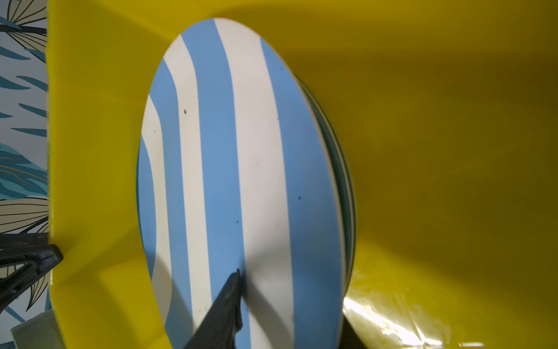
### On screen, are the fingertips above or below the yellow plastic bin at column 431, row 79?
In the picture, the fingertips are below the yellow plastic bin at column 431, row 79.

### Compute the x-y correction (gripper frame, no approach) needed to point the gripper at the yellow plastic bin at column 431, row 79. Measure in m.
To line the gripper up with the yellow plastic bin at column 431, row 79 in its own frame, it should move 0.077 m to the right and 0.082 m up.

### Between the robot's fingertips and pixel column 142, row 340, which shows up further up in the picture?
In the picture, the robot's fingertips appear further up.

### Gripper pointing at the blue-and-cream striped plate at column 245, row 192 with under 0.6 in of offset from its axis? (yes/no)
no

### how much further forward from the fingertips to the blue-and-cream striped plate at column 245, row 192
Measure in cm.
Roughly 1.7 cm ahead of the tips.

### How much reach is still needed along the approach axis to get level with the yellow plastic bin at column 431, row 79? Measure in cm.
Roughly 4.1 cm ahead of the tips.

